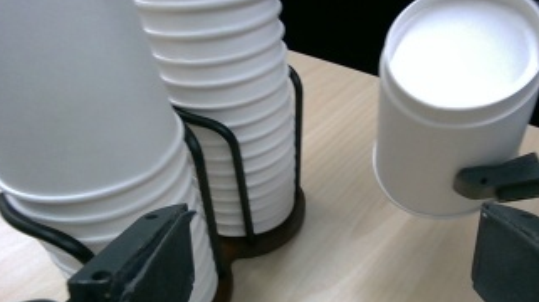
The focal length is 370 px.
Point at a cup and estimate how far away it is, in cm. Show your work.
Position in the image: (467, 41)
Endpoints: (380, 99), (531, 110)
Apparent span = sqrt((531 - 380)^2 + (110 - 99)^2) = 151 px
Real span: about 6.0 cm
Distance from the camera = focal length * real span / apparent span = 370 * 6.0 / 151 = 14.7 cm
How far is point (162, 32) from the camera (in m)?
0.193
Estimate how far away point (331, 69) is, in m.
0.553
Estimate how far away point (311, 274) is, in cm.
29.2
